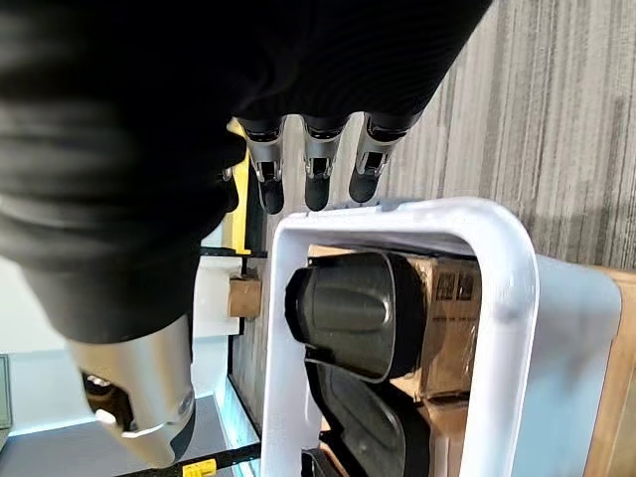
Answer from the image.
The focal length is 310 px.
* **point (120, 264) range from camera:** 5.5 centimetres
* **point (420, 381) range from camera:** 30.8 centimetres
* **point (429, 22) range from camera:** 6.2 centimetres
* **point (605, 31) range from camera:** 47.3 centimetres
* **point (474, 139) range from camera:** 65.6 centimetres
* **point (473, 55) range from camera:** 65.8 centimetres
